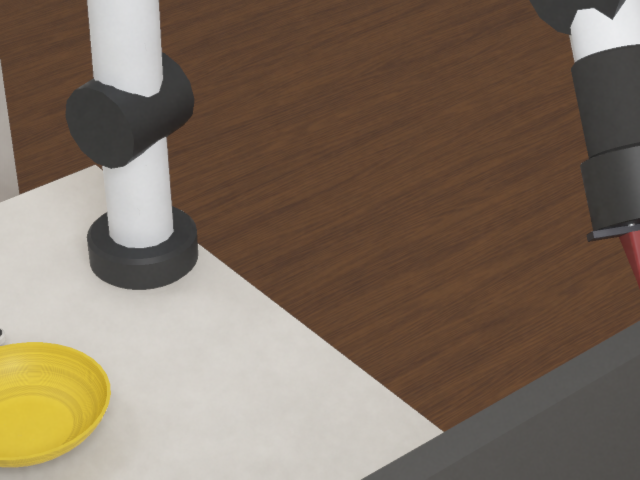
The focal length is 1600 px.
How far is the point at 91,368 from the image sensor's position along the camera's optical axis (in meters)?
1.33

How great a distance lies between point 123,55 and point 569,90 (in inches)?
92.71

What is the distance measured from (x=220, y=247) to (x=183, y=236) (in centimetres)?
161.6

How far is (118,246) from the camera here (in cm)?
146.9

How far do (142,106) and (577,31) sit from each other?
389 mm

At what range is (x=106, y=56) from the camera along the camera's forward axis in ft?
4.45

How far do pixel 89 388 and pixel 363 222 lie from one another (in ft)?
6.10

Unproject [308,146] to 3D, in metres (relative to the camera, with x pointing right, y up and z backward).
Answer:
(-0.024, 0.199, -3.401)

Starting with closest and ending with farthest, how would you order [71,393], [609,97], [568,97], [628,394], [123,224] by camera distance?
1. [628,394]
2. [609,97]
3. [71,393]
4. [123,224]
5. [568,97]

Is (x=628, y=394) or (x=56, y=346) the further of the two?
(x=56, y=346)

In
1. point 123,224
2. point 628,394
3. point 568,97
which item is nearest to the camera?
point 628,394

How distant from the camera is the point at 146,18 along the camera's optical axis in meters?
1.34

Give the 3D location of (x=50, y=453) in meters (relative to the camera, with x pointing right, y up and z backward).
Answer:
(-0.209, -0.166, -1.241)

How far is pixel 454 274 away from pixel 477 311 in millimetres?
121

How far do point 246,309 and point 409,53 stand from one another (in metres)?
2.36

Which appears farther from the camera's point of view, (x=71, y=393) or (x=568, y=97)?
(x=568, y=97)

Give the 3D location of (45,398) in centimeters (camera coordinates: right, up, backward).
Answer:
(-23.0, -13.3, -134.0)

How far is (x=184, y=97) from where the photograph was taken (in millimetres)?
1415

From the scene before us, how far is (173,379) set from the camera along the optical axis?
1365mm

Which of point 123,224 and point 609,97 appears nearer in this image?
point 609,97

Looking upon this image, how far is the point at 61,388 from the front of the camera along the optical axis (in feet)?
4.40

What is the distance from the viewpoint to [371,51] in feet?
12.30

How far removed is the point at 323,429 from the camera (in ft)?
4.30
